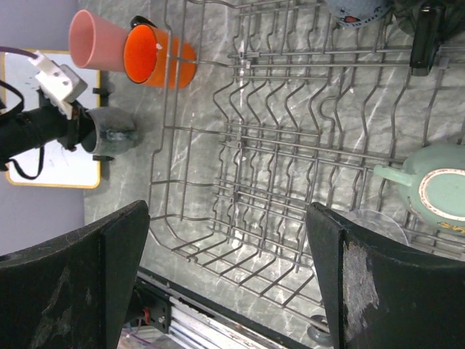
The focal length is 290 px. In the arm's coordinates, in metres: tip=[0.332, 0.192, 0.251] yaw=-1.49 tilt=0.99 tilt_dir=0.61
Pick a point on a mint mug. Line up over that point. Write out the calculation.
Mint mug: pixel (430, 179)
Where the gripper would land: (357, 174)
Error right in the image ≈ 0.077 m
Error up in the image ≈ 0.004 m
Image right, in the arm's axes = (cos(yaw), sin(yaw)) = (cos(-1.49), sin(-1.49)) = (0.081, -0.997)
Image up, in the arm's axes = (-sin(yaw), cos(yaw)) = (0.997, 0.081)
Move = error right · image right + error up · image up = 0.077 · (0.081, -0.997) + 0.004 · (0.997, 0.081) = (0.010, -0.076) m
Goal = tip + move = (0.332, 0.192) + (0.010, -0.076) = (0.342, 0.116) m
Distance to move = √(0.010² + (-0.076)²) = 0.077 m
Lined up before moving (within 0.02 m)? 0.077 ≥ 0.02, so no
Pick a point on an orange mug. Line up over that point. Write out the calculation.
Orange mug: pixel (146, 45)
Where the gripper would land: (357, 174)
Error right in the image ≈ -0.323 m
Error up in the image ≈ 0.202 m
Image right, in the arm's axes = (cos(yaw), sin(yaw)) = (cos(-1.49), sin(-1.49)) = (0.081, -0.997)
Image up, in the arm's axes = (-sin(yaw), cos(yaw)) = (0.997, 0.081)
Move = error right · image right + error up · image up = -0.323 · (0.081, -0.997) + 0.202 · (0.997, 0.081) = (0.175, 0.338) m
Goal = tip + move = (0.332, 0.192) + (0.175, 0.338) = (0.507, 0.530) m
Distance to move = √(0.175² + 0.338²) = 0.381 m
Lined up before moving (within 0.02 m)? 0.381 ≥ 0.02, so no
